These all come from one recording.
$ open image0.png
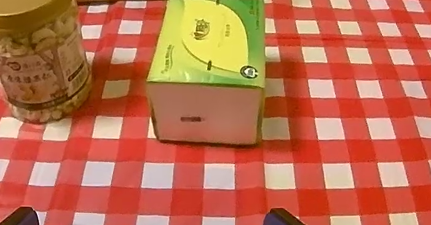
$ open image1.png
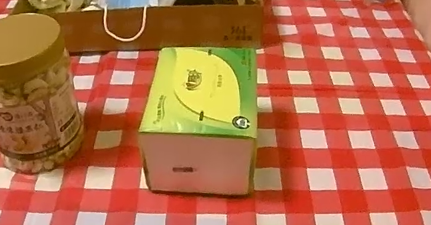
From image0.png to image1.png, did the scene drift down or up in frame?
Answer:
Down.
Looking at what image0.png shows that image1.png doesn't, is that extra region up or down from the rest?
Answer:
Down.
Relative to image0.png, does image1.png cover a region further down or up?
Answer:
Up.
